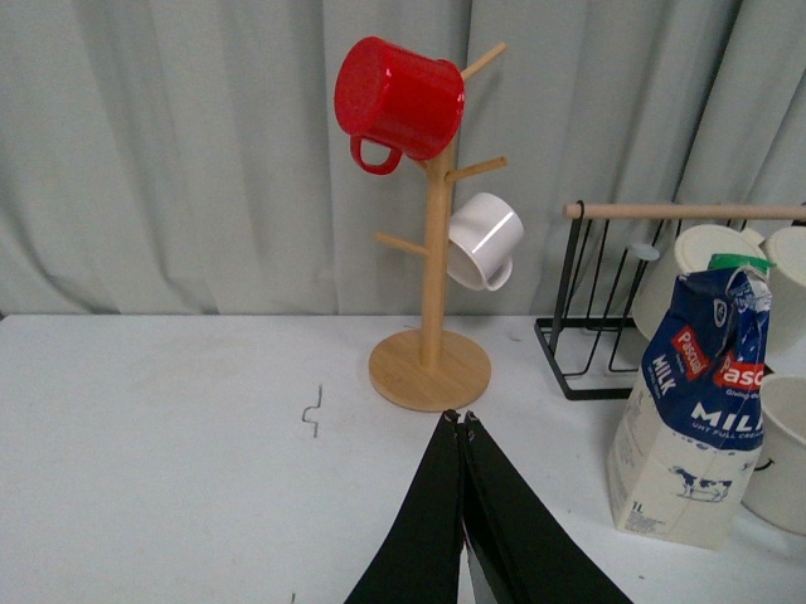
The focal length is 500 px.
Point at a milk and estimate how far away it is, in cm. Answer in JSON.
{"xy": [692, 415], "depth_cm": 29.4}
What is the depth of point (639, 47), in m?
0.441
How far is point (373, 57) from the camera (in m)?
0.330
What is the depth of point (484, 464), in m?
0.082
